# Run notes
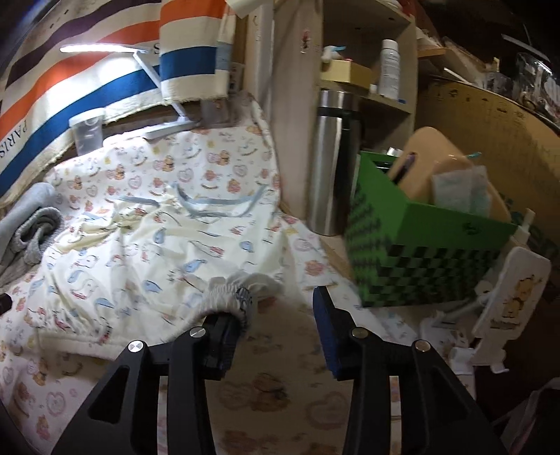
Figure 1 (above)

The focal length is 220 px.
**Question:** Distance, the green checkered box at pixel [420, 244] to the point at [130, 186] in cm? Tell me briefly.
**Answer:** Roughly 54.8cm.

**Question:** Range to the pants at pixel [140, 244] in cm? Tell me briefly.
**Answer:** 26.2cm.

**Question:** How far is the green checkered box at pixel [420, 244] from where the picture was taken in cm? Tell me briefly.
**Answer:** The green checkered box at pixel [420, 244] sits about 15.5cm away.

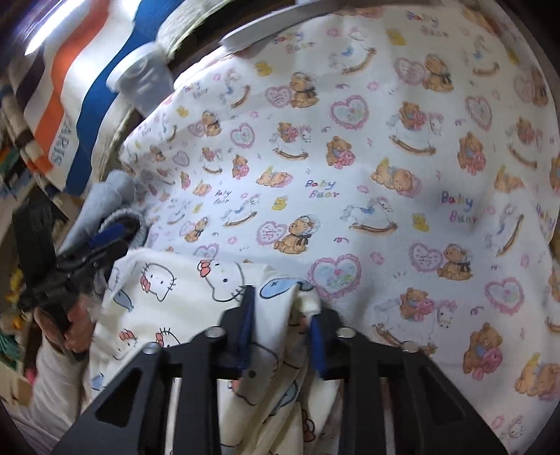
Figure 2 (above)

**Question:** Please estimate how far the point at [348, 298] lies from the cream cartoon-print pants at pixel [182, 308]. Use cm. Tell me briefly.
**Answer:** Straight line: 11.8cm.

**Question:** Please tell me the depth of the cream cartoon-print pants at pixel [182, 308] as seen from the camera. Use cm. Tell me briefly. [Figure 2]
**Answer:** Approximately 14.4cm.

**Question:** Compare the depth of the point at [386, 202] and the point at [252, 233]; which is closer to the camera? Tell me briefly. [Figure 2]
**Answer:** The point at [386, 202] is closest.

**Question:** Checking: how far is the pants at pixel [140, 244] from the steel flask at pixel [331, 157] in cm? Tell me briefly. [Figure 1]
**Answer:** Close to 30.6cm.

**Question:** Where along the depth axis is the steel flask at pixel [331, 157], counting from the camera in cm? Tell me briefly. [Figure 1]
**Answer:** Around 29.4cm.

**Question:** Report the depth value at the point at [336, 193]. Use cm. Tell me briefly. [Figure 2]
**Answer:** About 17.9cm from the camera.

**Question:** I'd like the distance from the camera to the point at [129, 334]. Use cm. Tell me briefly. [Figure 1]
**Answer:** Around 15.3cm.

